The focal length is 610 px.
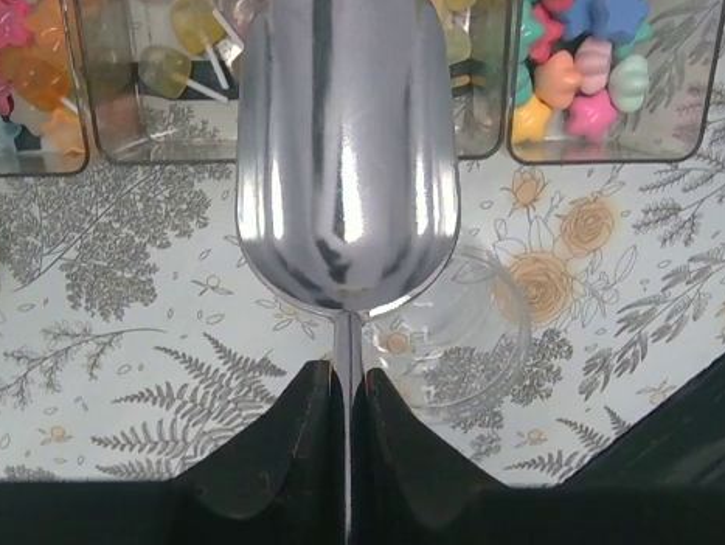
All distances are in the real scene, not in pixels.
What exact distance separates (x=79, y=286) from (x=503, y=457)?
0.256 metres

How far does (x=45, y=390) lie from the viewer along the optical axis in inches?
12.95

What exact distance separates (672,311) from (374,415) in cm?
28.0

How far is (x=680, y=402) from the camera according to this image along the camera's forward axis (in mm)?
351

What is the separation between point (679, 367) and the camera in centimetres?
34.2

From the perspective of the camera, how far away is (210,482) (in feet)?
0.246

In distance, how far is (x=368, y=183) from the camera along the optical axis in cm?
13.1

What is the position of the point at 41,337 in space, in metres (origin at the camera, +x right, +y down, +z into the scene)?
(-0.172, 0.035, 0.319)

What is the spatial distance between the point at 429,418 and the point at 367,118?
247 mm

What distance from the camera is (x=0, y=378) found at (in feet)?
1.067

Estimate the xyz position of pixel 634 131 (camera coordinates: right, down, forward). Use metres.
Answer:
(0.130, -0.067, 0.296)

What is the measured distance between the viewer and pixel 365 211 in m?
0.131

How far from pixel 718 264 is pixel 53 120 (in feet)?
1.108

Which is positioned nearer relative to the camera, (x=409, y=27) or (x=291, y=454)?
(x=291, y=454)

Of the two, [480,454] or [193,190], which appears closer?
[193,190]

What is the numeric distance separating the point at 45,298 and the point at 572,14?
0.286 metres

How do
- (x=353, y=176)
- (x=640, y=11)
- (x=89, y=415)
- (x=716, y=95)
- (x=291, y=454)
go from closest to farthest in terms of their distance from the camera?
(x=291, y=454)
(x=353, y=176)
(x=640, y=11)
(x=716, y=95)
(x=89, y=415)

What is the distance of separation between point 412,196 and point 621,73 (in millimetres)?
188

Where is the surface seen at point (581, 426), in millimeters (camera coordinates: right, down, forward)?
(127, 89, 352)

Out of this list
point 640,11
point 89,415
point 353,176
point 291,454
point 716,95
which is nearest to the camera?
point 291,454

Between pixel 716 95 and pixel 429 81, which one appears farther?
pixel 716 95

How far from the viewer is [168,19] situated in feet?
0.886

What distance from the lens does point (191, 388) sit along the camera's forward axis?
13.10 inches
